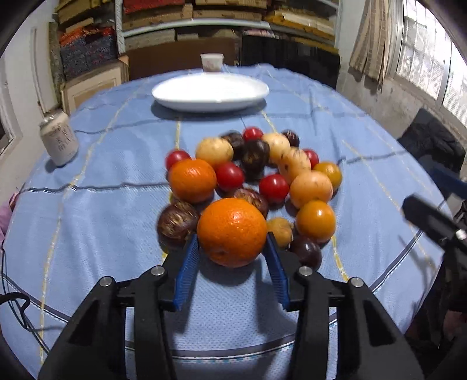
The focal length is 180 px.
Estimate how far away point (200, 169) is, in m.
0.159
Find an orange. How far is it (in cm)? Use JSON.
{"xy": [232, 229], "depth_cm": 9.9}
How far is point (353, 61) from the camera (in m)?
0.994
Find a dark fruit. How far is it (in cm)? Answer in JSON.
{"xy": [303, 247], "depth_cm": 12.1}
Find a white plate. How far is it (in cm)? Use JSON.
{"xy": [203, 91], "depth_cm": 38.5}
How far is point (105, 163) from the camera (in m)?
0.212
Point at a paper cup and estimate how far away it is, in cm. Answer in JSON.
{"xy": [213, 62], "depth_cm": 44.6}
